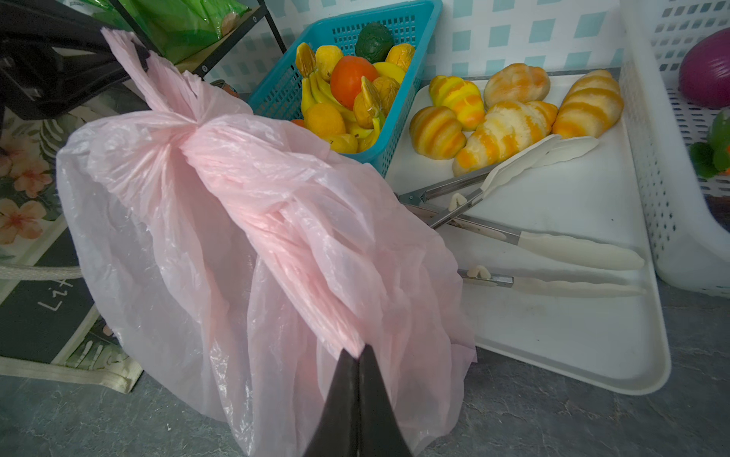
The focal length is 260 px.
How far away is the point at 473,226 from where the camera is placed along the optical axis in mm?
281

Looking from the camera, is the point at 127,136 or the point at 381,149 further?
the point at 381,149

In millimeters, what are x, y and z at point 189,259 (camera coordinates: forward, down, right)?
(126, 19, -83)

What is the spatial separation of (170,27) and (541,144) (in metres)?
0.471

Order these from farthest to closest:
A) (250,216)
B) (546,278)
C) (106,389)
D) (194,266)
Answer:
(106,389) → (546,278) → (194,266) → (250,216)

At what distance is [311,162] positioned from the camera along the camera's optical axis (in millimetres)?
108

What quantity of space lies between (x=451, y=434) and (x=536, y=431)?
6.4 cm

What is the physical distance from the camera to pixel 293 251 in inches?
3.78

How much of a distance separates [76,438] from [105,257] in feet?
1.130

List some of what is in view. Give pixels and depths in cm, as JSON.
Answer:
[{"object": "knot", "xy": [185, 130], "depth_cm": 12.1}]

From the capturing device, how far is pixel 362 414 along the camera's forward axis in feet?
0.212

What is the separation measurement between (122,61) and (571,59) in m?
0.580

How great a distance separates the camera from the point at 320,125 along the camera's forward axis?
1.161ft

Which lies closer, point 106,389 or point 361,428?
point 361,428

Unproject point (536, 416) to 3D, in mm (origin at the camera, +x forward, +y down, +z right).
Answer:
(203, 147, 141)

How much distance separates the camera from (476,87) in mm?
387

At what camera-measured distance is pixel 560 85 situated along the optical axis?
0.369 meters

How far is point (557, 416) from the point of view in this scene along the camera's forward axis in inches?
7.86
